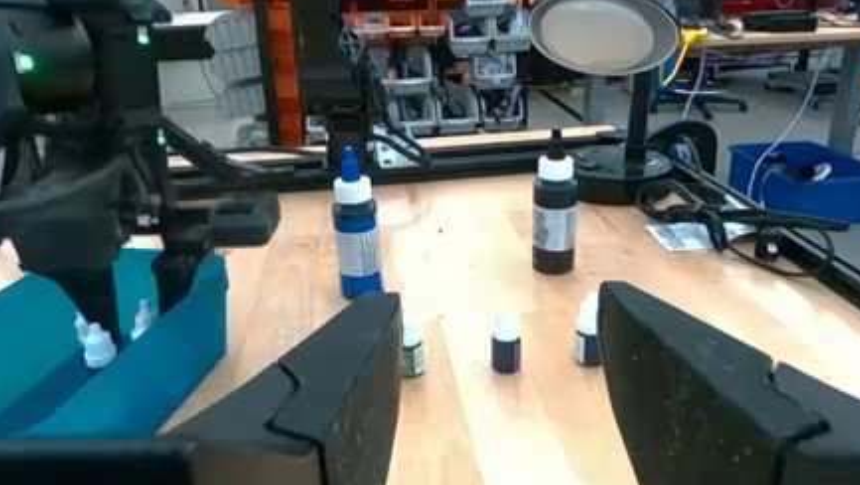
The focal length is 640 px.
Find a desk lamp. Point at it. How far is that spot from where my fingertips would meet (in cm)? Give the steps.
Where the fingertips would meet: pixel (503, 306), depth ~ 10.9 cm
Desk lamp: pixel (602, 16), depth ~ 53.3 cm
Forward = object depth - fingertip depth = 53.3 - 10.9 = 42.4 cm
Right of the fingertips ~ 12.4 cm
Down from the fingertips ~ -16.8 cm
Straight-line distance = sqrt(forward**2 + right**2 + down**2) = sqrt(42.4**2 + 12.4**2 + (-16.8)**2) = 47.3 cm
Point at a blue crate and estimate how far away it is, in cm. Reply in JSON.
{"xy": [845, 199], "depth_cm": 229.4}
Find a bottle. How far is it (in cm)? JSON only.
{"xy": [553, 183], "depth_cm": 51.3}
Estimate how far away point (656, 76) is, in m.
0.673
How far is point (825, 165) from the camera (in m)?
2.414
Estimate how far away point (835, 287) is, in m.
0.496
